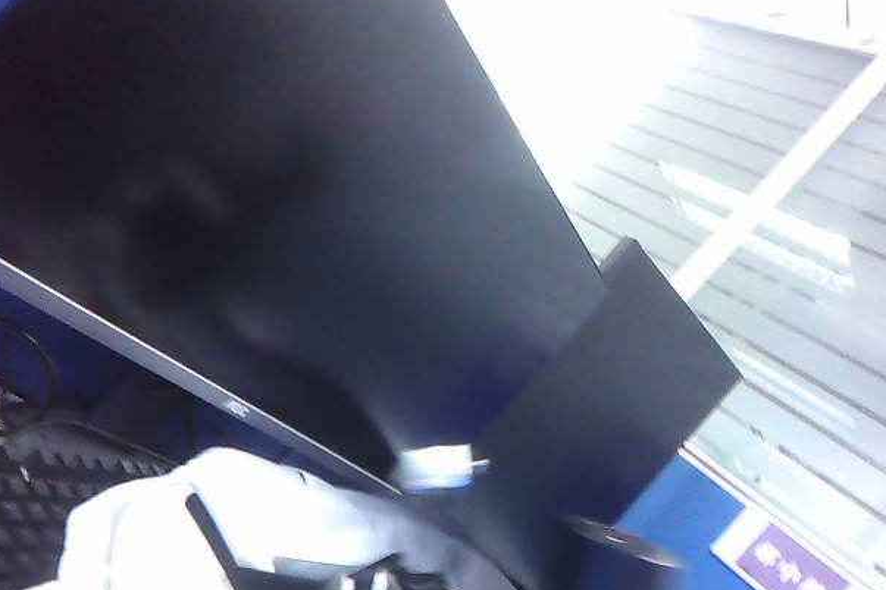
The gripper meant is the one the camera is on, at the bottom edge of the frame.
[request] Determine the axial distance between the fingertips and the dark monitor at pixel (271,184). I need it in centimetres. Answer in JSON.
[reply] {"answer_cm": 42.6}
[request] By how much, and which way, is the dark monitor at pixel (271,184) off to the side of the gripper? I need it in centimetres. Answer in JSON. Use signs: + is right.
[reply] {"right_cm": -11.4}
